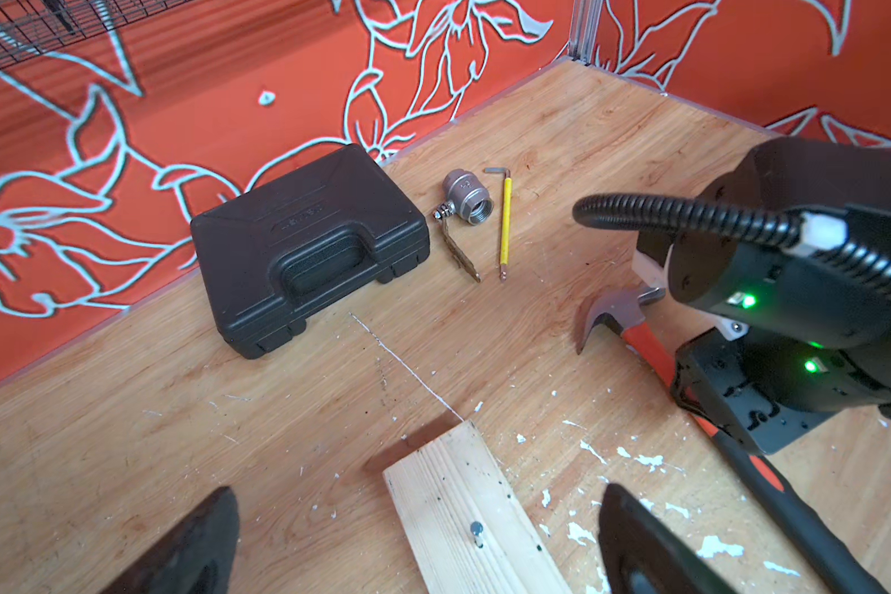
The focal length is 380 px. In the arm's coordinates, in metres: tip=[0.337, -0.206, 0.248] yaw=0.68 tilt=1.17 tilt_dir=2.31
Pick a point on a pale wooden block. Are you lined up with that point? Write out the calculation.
Pale wooden block: at (454, 491)
Going straight down, the gripper lands at: (460, 580)
Error right in the picture ≈ 0.000 m
Error up in the picture ≈ 0.049 m
Picture right, in the arm's axes = (cos(yaw), sin(yaw)) = (cos(0.68), sin(0.68)) = (0.778, 0.629)
Picture up, in the arm's axes = (-sin(yaw), cos(yaw)) = (-0.629, 0.778)
Move = error right × picture right + error up × picture up = 0.000 × (0.778, 0.629) + 0.049 × (-0.629, 0.778) = (-0.031, 0.038) m
Goal = tip + move = (0.337, -0.206) + (-0.031, 0.038) = (0.306, -0.168) m
Distance to move = √((-0.031)² + 0.038²) = 0.049 m
Lined up (within 0.02 m)? 0.049 ≥ 0.02, so no
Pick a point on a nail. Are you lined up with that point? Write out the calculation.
Nail: at (477, 530)
Going straight down, the gripper lands at: (460, 580)
Error right in the picture ≈ 0.014 m
Error up in the picture ≈ 0.022 m
Picture right, in the arm's axes = (cos(yaw), sin(yaw)) = (cos(0.68), sin(0.68)) = (0.778, 0.629)
Picture up, in the arm's axes = (-sin(yaw), cos(yaw)) = (-0.629, 0.778)
Move = error right × picture right + error up × picture up = 0.014 × (0.778, 0.629) + 0.022 × (-0.629, 0.778) = (-0.003, 0.026) m
Goal = tip + move = (0.337, -0.206) + (-0.003, 0.026) = (0.334, -0.180) m
Distance to move = √((-0.003)² + 0.026²) = 0.026 m
Lined up (within 0.02 m)? 0.026 ≥ 0.02, so no
